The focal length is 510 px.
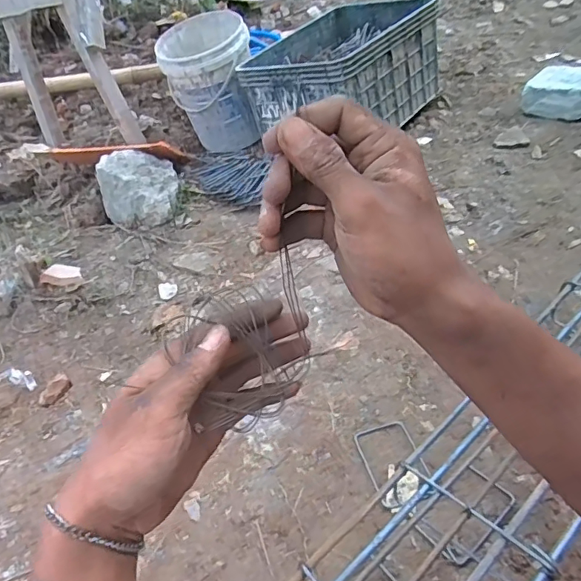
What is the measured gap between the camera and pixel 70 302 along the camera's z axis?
1219 mm

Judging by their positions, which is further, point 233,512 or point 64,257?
point 64,257

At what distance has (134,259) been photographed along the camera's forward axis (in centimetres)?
135.2

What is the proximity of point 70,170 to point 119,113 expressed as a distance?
27.8 cm

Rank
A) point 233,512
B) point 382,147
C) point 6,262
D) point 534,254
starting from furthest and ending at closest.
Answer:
point 6,262 → point 534,254 → point 233,512 → point 382,147

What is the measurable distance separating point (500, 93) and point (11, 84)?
1995 millimetres

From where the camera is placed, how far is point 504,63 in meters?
2.023

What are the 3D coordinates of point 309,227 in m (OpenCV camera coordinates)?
(0.011, -0.035, 0.287)

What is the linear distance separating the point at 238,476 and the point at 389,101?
1229mm

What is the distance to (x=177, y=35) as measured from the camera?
5.978ft

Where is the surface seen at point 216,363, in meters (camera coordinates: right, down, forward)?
(-0.038, 0.037, 0.260)

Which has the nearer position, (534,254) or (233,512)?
(233,512)

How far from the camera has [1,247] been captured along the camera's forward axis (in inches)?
59.16

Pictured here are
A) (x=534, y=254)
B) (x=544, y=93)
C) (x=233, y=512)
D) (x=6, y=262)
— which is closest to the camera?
(x=233, y=512)

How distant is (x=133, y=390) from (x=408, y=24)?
5.423 feet

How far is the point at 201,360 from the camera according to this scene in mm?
258

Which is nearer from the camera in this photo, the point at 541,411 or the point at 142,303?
the point at 541,411

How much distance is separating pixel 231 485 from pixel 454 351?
70.8cm

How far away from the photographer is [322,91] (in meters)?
1.451

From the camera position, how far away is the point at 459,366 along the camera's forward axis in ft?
0.915

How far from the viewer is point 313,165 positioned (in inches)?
9.44

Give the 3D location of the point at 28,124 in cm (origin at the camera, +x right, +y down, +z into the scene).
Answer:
(-117.7, -74.4, 228.2)

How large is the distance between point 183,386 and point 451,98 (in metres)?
1.891
